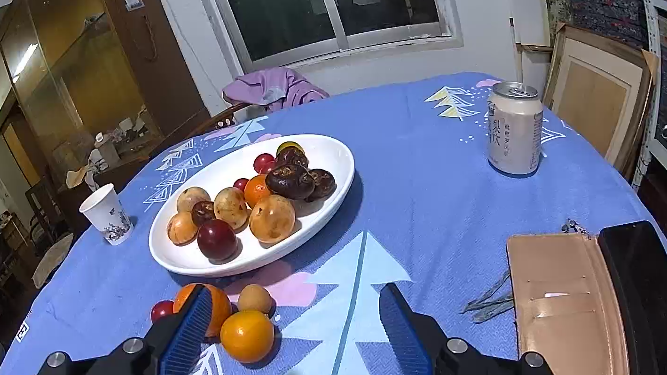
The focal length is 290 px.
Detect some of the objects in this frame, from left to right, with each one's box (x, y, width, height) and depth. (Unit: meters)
- white paper cup: [79, 184, 54, 62], 0.373 m
- white oval plate: [149, 134, 205, 143], 0.355 m
- red cherry tomato: [150, 300, 23, 24], 0.228 m
- small brown round fruit: [167, 212, 30, 33], 0.315 m
- orange fruit: [173, 283, 58, 54], 0.208 m
- small brown round fruit: [176, 187, 34, 25], 0.345 m
- small brown round fruit: [191, 201, 24, 26], 0.315 m
- small brown round fruit: [213, 187, 35, 43], 0.292 m
- orange fruit: [220, 310, 54, 53], 0.177 m
- purple cloth: [223, 67, 106, 45], 1.079 m
- small brown round fruit: [237, 284, 35, 30], 0.215 m
- orange fruit: [244, 174, 28, 34], 0.299 m
- small brown round fruit: [249, 195, 47, 48], 0.257 m
- red cherry tomato: [253, 153, 23, 21], 0.387 m
- small brown round fruit: [266, 164, 49, 36], 0.274 m
- small brown round fruit: [305, 169, 31, 33], 0.299 m
- silver beverage can: [487, 82, 56, 94], 0.206 m

